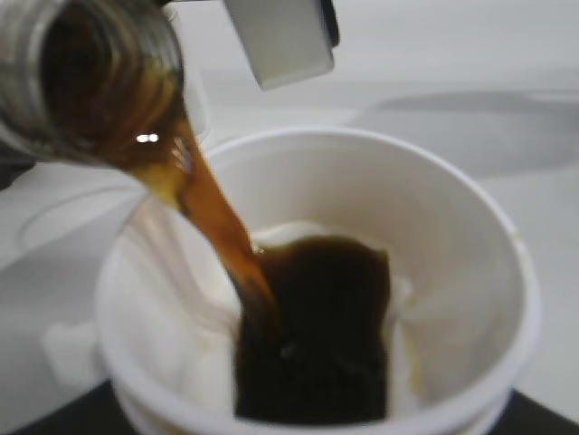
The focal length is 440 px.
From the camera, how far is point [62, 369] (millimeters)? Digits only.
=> 197
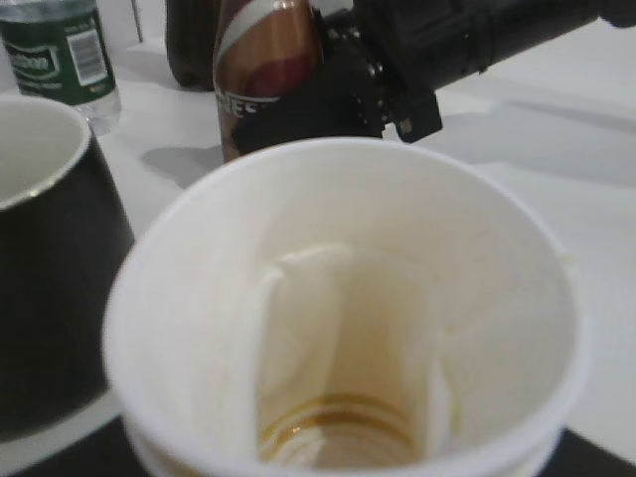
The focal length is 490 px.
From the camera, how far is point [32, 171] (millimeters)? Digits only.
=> 187
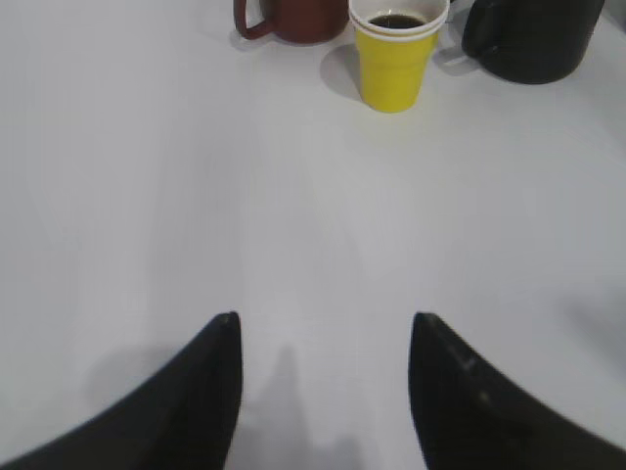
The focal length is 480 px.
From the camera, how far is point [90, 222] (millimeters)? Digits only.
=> 343
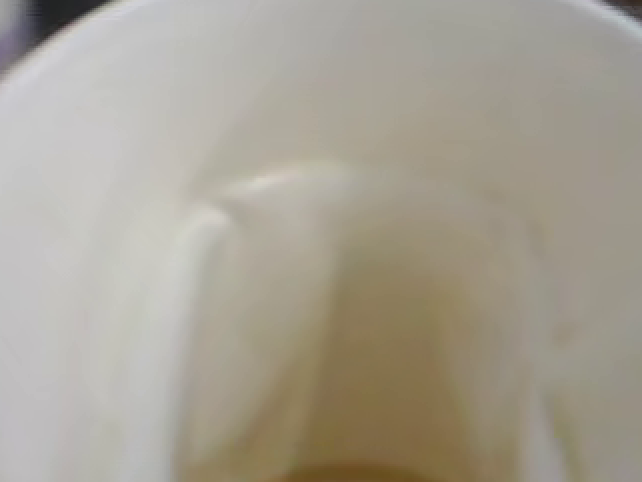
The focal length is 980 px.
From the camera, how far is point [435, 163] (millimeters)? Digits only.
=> 113
